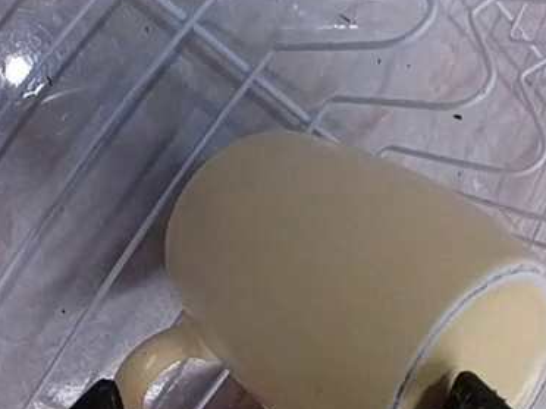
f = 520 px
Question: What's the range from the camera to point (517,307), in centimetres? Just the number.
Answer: 9.8

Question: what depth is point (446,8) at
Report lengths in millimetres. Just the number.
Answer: 236

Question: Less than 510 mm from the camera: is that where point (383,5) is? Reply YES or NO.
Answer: YES

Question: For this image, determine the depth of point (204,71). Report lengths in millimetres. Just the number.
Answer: 197

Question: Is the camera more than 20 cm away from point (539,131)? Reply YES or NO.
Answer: YES

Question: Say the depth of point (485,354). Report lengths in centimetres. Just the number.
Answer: 9.7

